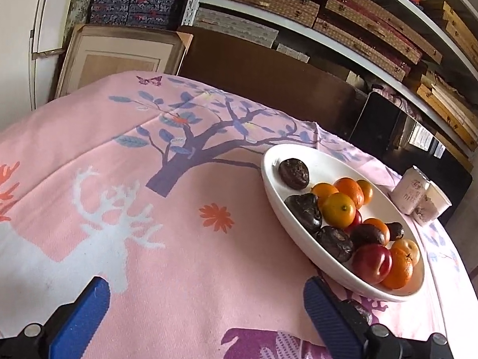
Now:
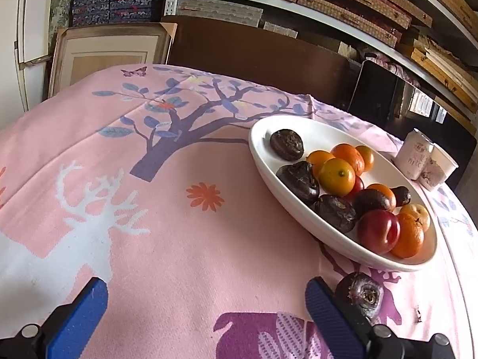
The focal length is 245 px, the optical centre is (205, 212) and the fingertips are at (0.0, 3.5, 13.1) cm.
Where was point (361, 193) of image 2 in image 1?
[359, 227]
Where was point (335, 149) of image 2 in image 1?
[338, 182]
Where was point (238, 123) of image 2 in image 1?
[249, 146]
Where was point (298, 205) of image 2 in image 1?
[302, 234]
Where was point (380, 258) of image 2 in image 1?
[371, 287]
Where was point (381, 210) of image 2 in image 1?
[376, 245]
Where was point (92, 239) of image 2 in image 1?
[109, 248]
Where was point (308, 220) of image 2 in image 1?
[310, 248]
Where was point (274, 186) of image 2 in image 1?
[282, 213]
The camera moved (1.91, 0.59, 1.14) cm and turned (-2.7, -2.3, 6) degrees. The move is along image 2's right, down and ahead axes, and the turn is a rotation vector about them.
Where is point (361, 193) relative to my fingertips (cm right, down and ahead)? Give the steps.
In image 1: (359, 227)
Lens distortion: too large to triangulate
Estimated depth ≈ 19.6 cm
Right of the camera ≈ 14.6 cm
Down from the camera ≈ -1.8 cm
Offset = (right, down, depth) − fingertips = (14.6, -1.8, 19.6) − (0.0, 3.5, 13.1) = (14.6, -5.3, 6.5) cm
Would the fingertips close on that exact spot? no
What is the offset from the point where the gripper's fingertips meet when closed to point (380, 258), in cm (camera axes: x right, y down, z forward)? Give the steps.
In image 1: (371, 287)
Lens distortion: too large to triangulate
Estimated depth ≈ 14.1 cm
Right of the camera ≈ 12.5 cm
Down from the camera ≈ 3.3 cm
Offset = (right, down, depth) − fingertips = (12.5, 3.3, 14.1) − (0.0, 3.5, 13.1) = (12.5, -0.2, 1.0) cm
Would the fingertips close on that exact spot? no
